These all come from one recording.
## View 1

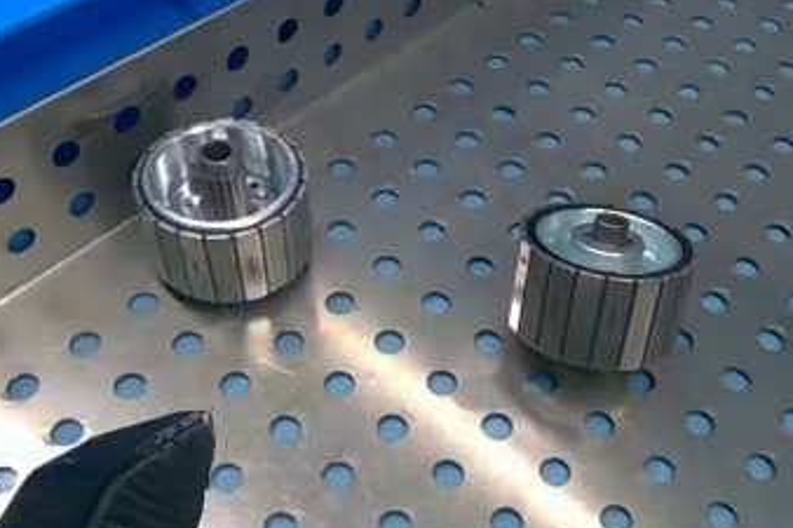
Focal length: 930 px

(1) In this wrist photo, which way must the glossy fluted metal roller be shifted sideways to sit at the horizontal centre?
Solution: right
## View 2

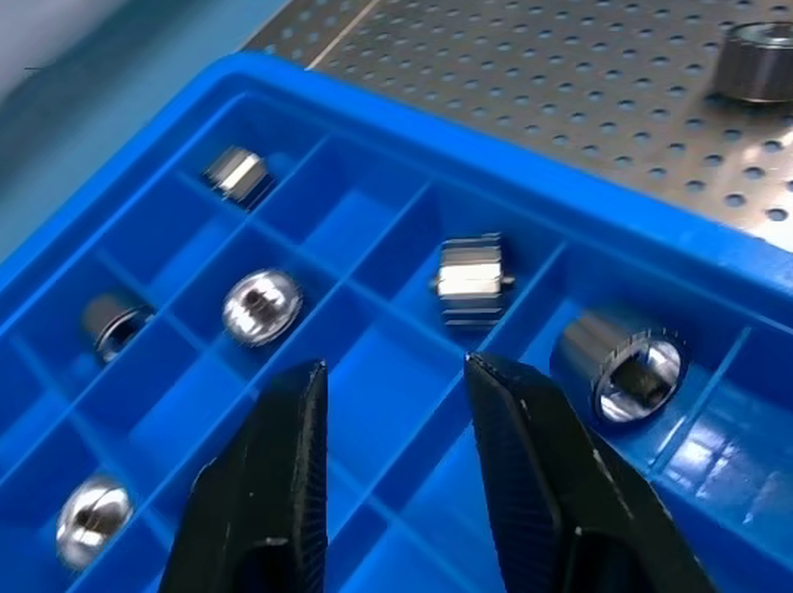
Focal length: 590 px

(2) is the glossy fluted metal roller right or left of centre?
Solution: right
